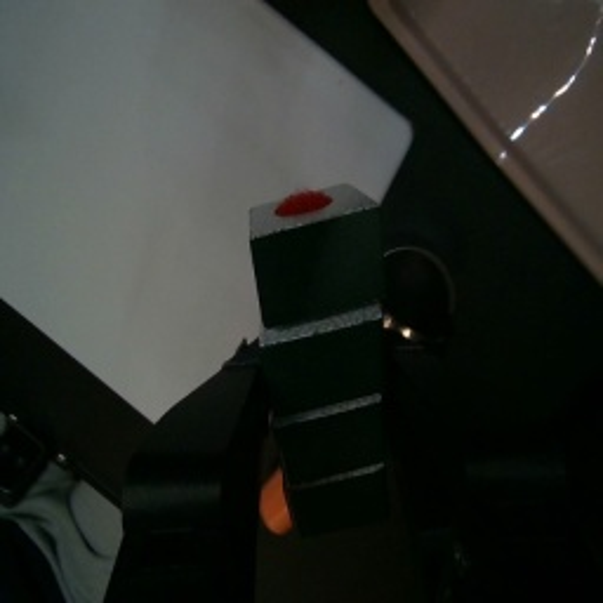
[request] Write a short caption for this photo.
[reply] Dark stacked blocks between gripper fingers
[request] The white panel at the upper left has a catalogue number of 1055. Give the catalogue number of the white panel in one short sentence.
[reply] The white panel's catalogue number is 1055.
[request] Checking: how far is the point seen at (319, 307) from my camera right now? Use metres. Tell me briefly.
[reply] Around 0.107 m.
[request] For this photo, is pixel (476, 359) or pixel (116, 517) closer to the camera? Answer in a sentence.
[reply] Pixel (476, 359) is in front.
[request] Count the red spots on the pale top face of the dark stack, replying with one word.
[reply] One
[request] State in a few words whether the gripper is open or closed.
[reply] Partly open, around the stack
[request] I'd like the distance from the camera to pixel (373, 81). Use metres. Tell me briefly.
[reply] Depth: 0.227 m.
